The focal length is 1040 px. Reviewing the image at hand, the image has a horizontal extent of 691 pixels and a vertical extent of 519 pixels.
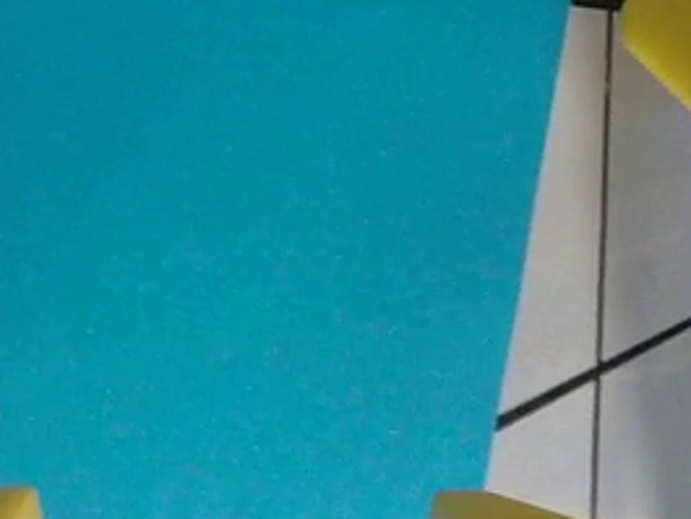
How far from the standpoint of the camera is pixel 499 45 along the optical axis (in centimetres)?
23.2

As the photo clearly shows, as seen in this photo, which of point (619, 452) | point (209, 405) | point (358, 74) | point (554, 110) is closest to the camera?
point (209, 405)

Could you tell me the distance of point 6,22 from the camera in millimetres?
125

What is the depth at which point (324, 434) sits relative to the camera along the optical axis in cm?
19.4

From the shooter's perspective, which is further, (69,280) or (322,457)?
(322,457)

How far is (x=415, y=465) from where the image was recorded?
0.222 meters

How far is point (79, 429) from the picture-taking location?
14.4 cm

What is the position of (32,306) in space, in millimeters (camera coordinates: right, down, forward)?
(-42, 6, 135)

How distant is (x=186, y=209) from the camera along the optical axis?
156mm

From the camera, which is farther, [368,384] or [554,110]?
[554,110]

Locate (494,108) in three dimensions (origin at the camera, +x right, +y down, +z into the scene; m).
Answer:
(0.033, -0.034, 0.233)

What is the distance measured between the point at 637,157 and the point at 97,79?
0.205 metres

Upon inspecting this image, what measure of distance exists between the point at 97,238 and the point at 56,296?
0.41 inches

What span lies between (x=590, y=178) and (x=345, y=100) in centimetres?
11.3

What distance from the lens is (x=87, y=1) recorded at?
13.5cm

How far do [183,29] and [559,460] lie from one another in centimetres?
17.5

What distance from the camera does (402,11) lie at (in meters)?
0.199

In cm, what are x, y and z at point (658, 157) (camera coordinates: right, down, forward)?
(9.3, -3.1, 32.0)

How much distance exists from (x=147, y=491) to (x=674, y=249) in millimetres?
228

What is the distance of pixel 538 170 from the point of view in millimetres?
255

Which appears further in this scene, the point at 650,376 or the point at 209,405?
the point at 650,376

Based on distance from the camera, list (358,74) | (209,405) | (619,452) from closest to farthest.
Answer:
(209,405), (358,74), (619,452)

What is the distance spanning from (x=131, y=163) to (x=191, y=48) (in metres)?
0.021
